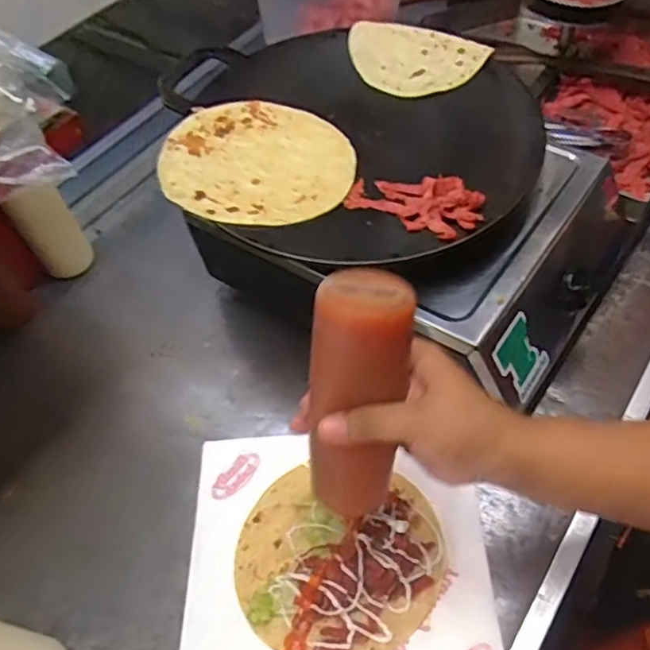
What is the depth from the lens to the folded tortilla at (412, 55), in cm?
60.8
